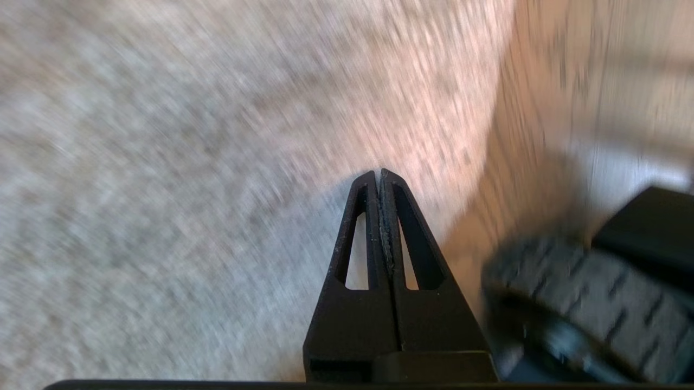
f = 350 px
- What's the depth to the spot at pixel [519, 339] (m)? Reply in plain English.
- The spot at pixel [519, 339] is at a depth of 0.291 metres.
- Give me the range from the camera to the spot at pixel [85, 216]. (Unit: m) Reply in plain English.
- The range from the camera to the spot at pixel [85, 216] is 0.092 metres.
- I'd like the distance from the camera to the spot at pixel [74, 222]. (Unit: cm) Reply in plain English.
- Relative to the camera, the spot at pixel [74, 222] sits at a depth of 9.2 centimetres.
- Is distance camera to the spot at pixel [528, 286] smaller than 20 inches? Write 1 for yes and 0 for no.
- 1
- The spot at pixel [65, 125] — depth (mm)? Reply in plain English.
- The range from the camera to the spot at pixel [65, 125] is 83 millimetres.
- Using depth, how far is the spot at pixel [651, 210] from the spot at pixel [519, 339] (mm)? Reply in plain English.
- A straight line from the spot at pixel [651, 210] to the spot at pixel [519, 339] would be 200 millimetres long.
